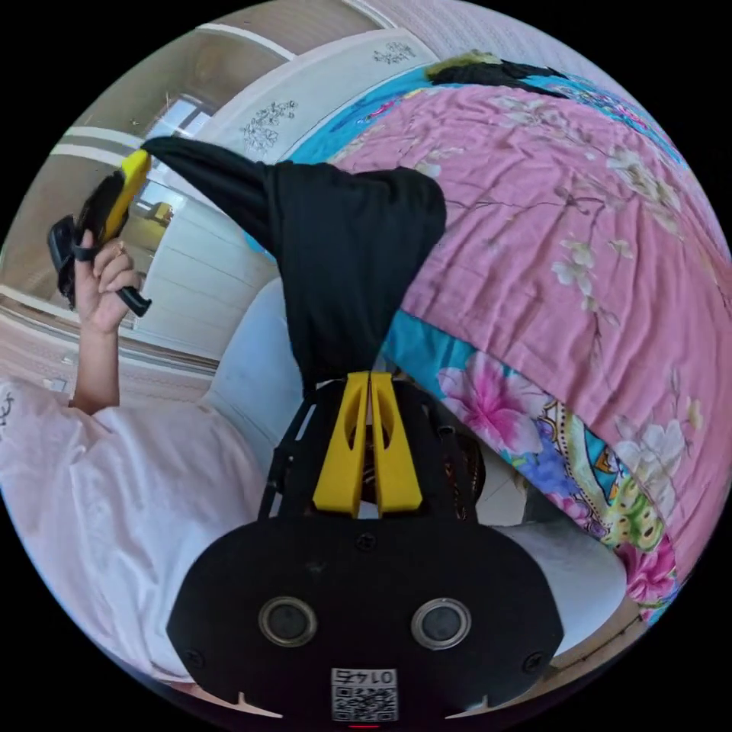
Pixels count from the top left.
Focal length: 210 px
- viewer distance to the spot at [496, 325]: 16.1 centimeters
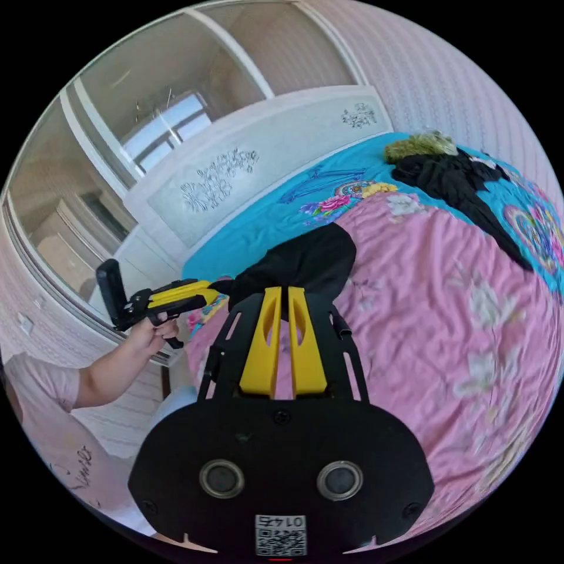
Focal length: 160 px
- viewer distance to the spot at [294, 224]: 52.2 centimeters
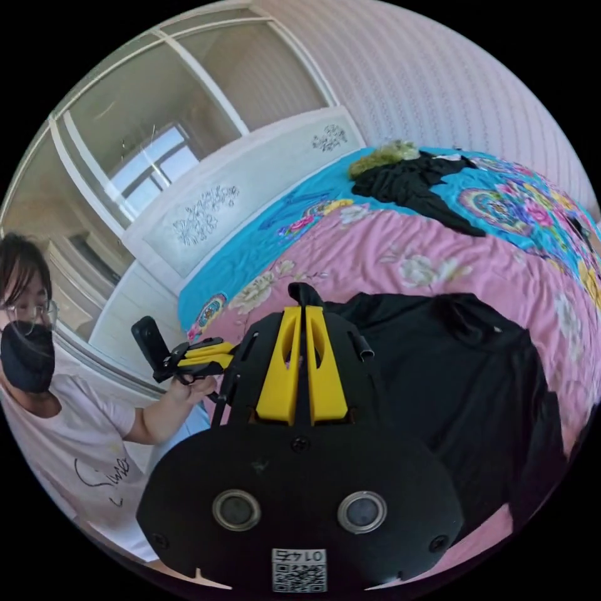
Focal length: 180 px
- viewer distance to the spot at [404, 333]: 25.2 centimeters
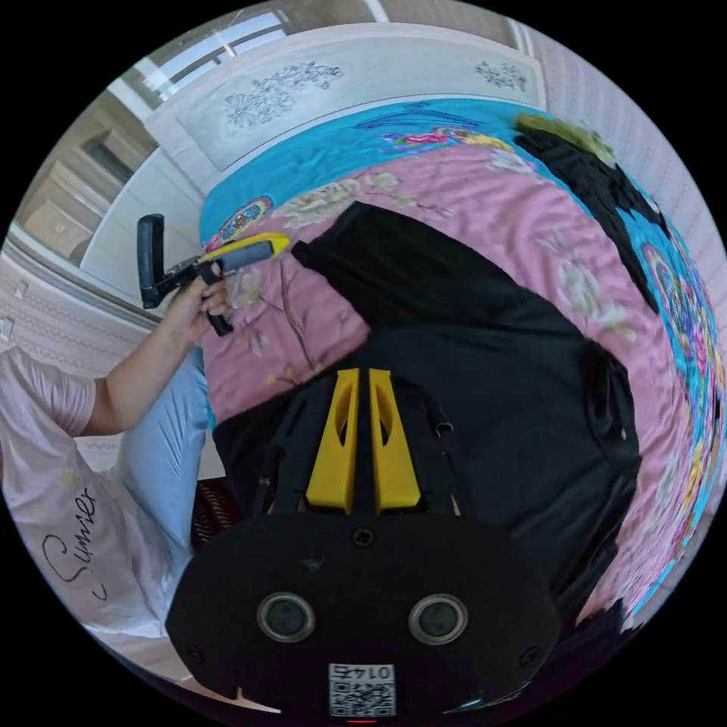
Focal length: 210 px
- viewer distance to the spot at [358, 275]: 24.5 centimeters
